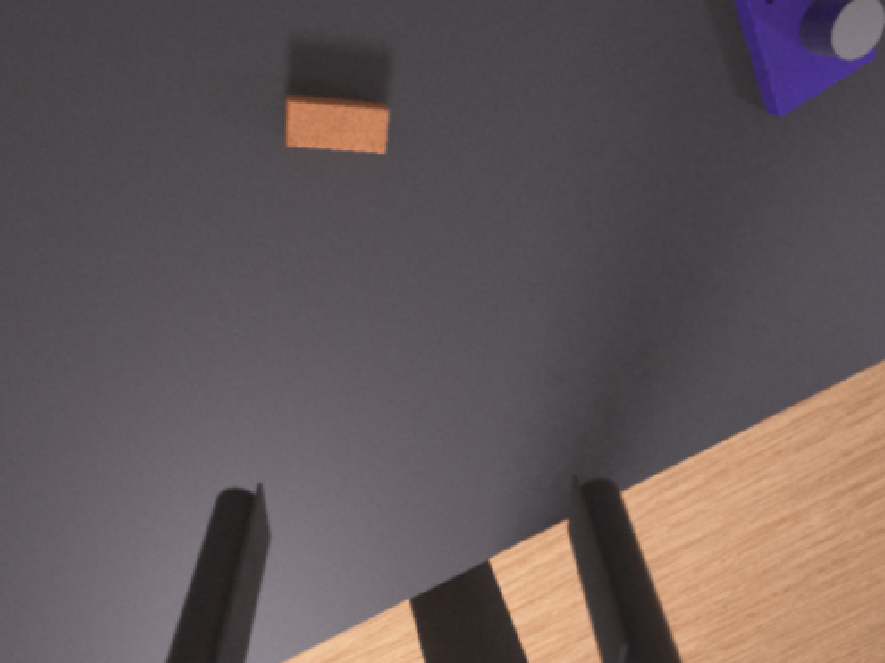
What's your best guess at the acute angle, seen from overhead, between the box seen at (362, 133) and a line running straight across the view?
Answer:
7°
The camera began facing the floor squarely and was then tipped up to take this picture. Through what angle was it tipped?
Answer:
28°
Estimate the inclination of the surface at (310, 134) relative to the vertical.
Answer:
90°
